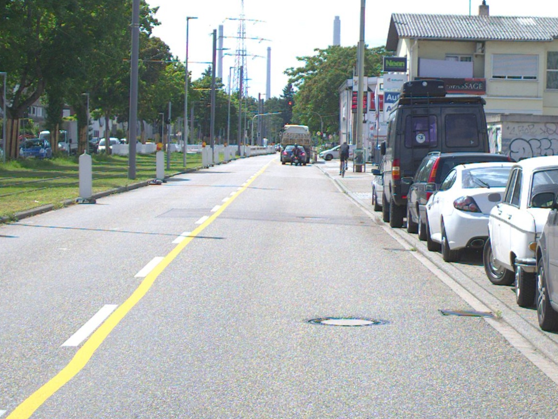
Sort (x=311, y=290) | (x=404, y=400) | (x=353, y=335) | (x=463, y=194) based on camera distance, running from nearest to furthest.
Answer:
(x=404, y=400) → (x=353, y=335) → (x=311, y=290) → (x=463, y=194)

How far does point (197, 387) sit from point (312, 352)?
1832 millimetres

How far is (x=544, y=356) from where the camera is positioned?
41.0ft

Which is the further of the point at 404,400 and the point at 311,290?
the point at 311,290

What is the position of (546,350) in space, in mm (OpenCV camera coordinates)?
(2053, 1078, 12809)

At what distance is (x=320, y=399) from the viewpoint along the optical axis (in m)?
10.2

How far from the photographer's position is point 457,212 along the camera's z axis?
72.3 feet

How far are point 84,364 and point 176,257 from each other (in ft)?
32.1

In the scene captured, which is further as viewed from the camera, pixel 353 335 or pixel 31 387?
pixel 353 335

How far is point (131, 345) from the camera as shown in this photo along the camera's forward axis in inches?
505

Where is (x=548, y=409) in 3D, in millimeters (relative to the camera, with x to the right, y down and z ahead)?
(1594, 1175, 9875)

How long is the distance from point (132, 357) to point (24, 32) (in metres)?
64.6

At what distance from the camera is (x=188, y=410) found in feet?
32.1

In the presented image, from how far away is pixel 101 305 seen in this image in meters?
15.8

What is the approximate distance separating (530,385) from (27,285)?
8.11 meters

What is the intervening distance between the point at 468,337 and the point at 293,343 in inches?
61.0

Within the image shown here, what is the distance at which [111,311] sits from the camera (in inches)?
601

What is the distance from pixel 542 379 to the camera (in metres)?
11.2

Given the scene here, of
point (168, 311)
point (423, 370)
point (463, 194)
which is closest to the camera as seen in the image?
point (423, 370)

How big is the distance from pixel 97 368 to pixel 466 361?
8.72 ft

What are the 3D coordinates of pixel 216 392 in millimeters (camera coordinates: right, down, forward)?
(-391, 1136, 10493)

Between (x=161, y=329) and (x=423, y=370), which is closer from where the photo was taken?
(x=423, y=370)

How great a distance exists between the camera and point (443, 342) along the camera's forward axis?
1309cm
